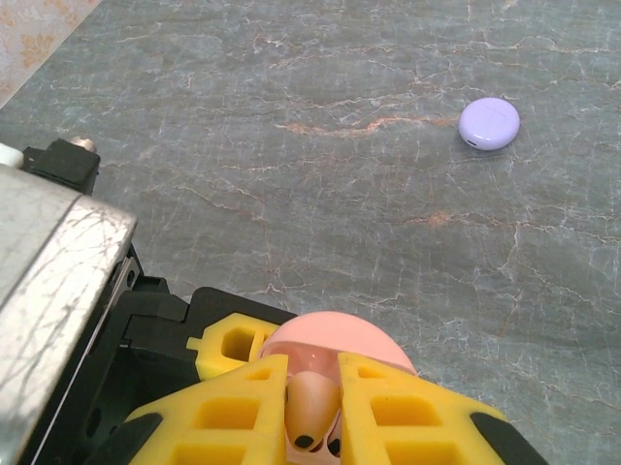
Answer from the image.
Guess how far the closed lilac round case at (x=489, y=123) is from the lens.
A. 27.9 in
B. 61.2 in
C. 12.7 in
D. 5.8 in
C
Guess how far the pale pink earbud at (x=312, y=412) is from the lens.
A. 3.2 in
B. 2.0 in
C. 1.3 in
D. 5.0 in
A
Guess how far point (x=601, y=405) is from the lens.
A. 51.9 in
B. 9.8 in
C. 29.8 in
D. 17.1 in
B
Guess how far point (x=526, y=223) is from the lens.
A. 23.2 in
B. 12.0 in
B
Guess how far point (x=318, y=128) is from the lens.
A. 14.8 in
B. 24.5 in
A
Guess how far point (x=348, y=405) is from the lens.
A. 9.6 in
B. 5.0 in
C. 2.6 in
C
